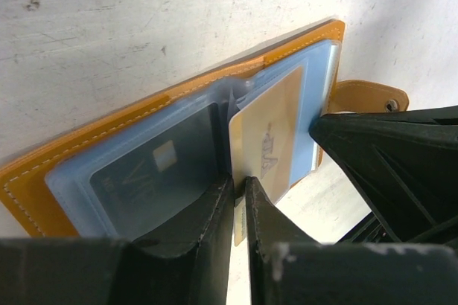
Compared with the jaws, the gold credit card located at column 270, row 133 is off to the right.
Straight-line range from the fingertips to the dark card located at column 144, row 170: two inches.
